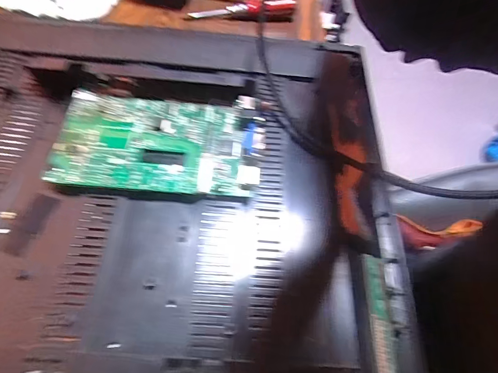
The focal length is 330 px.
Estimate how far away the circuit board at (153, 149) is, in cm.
24.9
